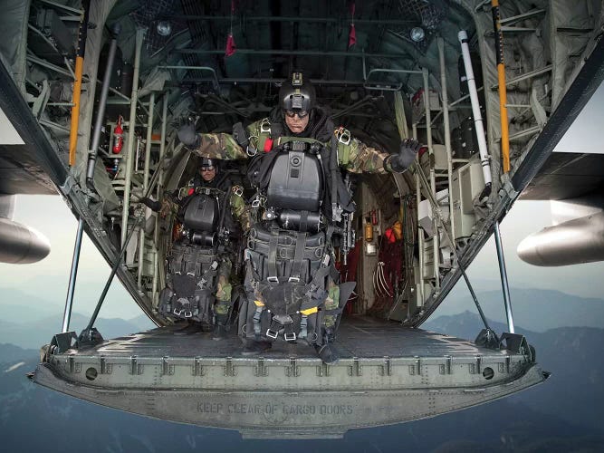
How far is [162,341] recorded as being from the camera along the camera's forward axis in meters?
4.95

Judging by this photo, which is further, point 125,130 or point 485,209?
point 125,130

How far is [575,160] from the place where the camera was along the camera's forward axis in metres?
7.76

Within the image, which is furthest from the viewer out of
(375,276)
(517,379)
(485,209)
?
(375,276)

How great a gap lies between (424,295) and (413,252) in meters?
0.83

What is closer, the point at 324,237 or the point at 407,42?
the point at 324,237

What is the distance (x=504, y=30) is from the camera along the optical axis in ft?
16.1

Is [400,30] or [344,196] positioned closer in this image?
[344,196]

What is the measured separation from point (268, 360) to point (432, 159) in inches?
155

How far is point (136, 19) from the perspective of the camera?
5.96m

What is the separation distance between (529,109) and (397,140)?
3.65 meters

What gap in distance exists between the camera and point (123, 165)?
20.0 feet

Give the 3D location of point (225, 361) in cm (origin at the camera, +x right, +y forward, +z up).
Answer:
(-63, 370, -110)

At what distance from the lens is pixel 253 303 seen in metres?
4.20

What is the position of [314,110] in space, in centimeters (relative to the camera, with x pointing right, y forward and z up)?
(13, 461, 117)

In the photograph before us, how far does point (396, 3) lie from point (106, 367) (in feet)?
19.0

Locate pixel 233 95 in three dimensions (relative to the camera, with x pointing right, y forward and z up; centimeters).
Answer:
(-131, 864, 249)

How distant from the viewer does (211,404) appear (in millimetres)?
3614

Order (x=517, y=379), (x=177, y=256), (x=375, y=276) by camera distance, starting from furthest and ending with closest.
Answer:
(x=375, y=276) > (x=177, y=256) > (x=517, y=379)

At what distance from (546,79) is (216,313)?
458 centimetres

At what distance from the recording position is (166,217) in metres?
7.72

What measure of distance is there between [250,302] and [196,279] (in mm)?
2151

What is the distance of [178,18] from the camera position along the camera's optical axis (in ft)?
19.8
